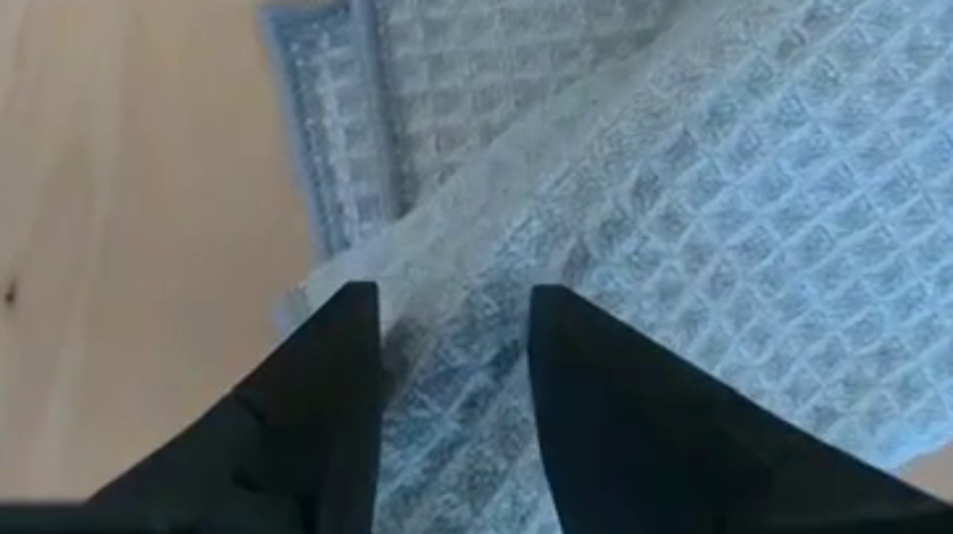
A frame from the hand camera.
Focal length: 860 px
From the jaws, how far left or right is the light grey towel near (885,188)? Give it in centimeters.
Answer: Estimate: 6.6cm right.
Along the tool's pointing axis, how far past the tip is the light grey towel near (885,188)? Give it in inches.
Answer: 1.1in from the fingertips.
